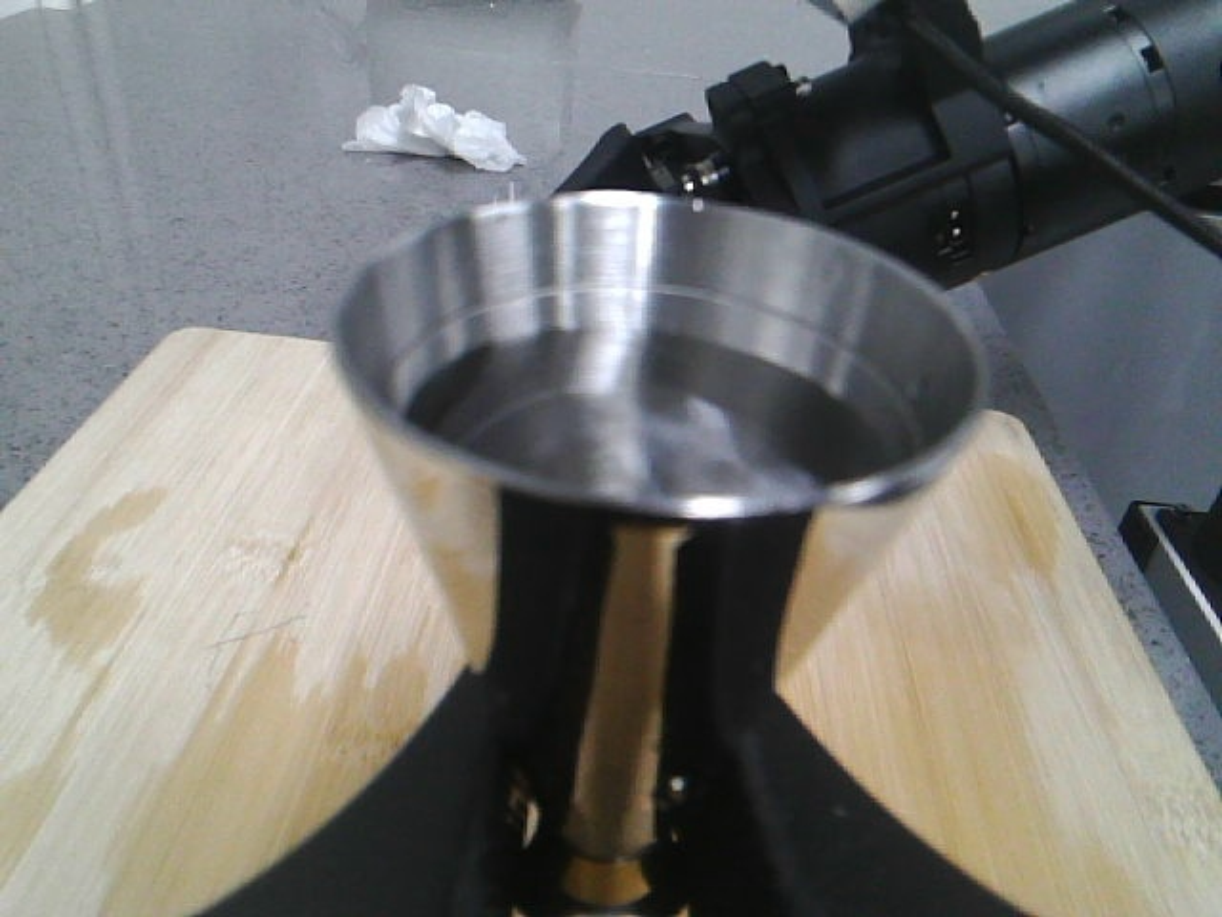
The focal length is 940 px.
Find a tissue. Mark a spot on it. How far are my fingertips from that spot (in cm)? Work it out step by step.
Where the fingertips would meet: pixel (608, 687), depth: about 11.6 cm
Tissue: pixel (417, 125), depth: about 49.0 cm
Ahead = object depth - fingertip depth = 49.0 - 11.6 = 37.4 cm
Right of the fingertips: about -10.1 cm
Down from the fingertips: about -18.6 cm
Distance = sqrt(ahead^2 + right^2 + down^2) = sqrt(37.4^2 + (-10.1)^2 + (-18.6)^2) = 43.0 cm
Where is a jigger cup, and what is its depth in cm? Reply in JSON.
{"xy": [659, 415], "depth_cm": 9.2}
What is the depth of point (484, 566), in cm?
6.0
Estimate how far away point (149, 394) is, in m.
0.275
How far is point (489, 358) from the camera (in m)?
0.086
